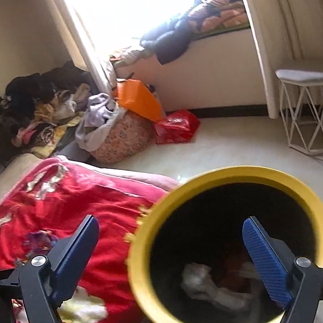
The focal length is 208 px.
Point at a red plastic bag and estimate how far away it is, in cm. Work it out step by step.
Location: (177, 126)
Opposite edges: (154, 128), (200, 124)
Apparent size = sqrt((200 - 154)**2 + (128 - 124)**2) = 46 px
Real size ~ 36.5 cm
Depth = focal length * real size / apparent size = 208 * 36.5 / 46 = 165.0 cm
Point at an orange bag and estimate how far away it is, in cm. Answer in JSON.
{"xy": [139, 98], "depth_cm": 154.1}
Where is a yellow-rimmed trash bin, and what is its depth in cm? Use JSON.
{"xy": [232, 175], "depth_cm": 32.8}
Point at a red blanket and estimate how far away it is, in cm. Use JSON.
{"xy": [78, 198], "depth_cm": 44.6}
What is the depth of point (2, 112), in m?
1.409
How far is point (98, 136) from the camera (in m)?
1.515
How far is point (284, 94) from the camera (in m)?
0.927
